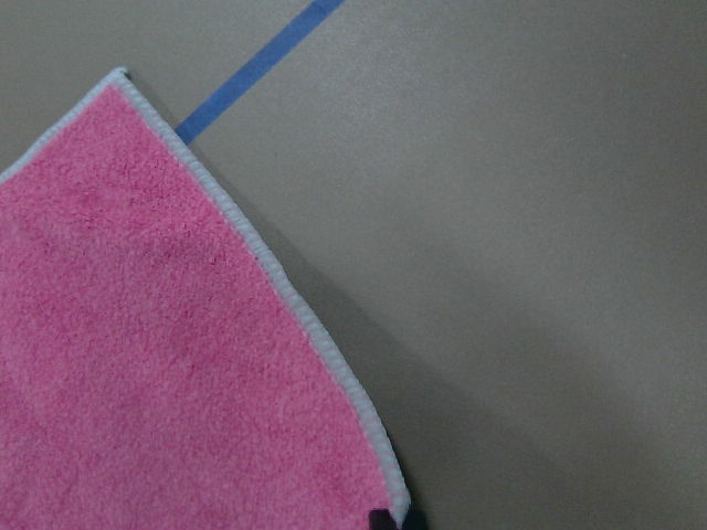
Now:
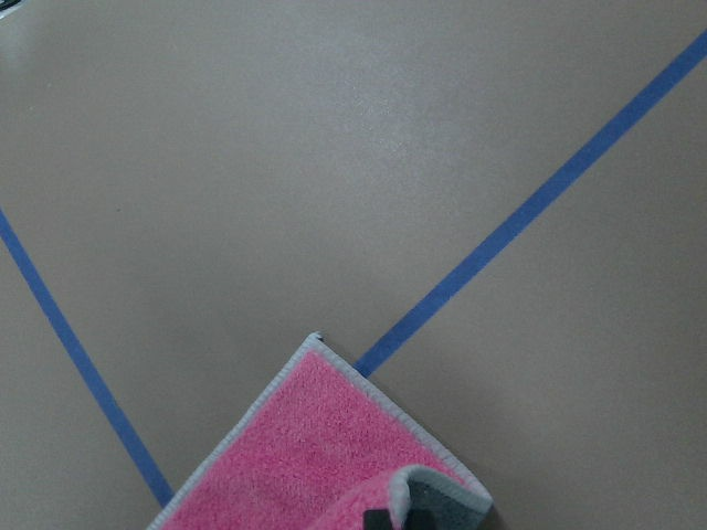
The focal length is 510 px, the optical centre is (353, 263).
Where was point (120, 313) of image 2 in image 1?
out of view
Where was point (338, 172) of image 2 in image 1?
out of view
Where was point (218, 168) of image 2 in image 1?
out of view
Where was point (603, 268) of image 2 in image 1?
out of view
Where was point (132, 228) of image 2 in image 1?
out of view
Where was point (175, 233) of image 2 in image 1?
out of view
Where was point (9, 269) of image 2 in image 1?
out of view
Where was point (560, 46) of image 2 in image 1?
out of view
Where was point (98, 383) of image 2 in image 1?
out of view
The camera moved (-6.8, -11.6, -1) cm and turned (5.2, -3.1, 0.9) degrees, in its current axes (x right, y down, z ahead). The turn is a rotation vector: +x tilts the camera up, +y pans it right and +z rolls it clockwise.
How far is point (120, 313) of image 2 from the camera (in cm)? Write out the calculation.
In image 1: out of view, so can't triangulate
Depth: about 29.1 cm
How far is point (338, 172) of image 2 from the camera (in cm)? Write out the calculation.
In image 1: out of view, so can't triangulate
Depth: about 27.7 cm
